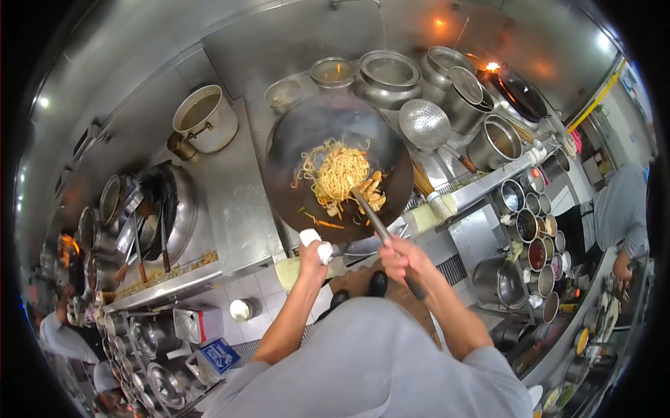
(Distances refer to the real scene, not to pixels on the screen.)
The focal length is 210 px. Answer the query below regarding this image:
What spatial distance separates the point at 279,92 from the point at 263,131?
249 millimetres

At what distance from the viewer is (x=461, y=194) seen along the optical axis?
0.792 m

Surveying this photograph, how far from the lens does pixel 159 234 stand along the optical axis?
67.7cm

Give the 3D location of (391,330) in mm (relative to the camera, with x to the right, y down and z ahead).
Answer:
(90, 206, 313)

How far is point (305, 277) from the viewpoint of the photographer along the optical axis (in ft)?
1.525

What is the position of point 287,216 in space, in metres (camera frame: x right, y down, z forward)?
(-0.152, 0.021, 0.634)

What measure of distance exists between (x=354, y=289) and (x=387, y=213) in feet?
3.565

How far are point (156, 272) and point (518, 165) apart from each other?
2026 mm

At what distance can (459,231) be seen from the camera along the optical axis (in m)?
1.392

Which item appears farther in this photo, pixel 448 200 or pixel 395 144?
pixel 448 200

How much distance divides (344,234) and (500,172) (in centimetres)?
84.6

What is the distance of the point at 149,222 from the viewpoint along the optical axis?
29.48 inches

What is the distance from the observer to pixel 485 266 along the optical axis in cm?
117.1

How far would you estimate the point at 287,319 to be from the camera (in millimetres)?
410

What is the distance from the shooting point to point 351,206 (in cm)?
67.4

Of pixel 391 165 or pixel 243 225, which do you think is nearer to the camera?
pixel 391 165

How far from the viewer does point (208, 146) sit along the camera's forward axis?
32.37 inches

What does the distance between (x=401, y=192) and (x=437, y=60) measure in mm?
1087

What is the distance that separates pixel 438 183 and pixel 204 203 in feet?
3.453

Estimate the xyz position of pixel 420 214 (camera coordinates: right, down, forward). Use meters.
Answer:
(0.309, 0.018, 0.766)

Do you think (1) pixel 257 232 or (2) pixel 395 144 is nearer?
(2) pixel 395 144
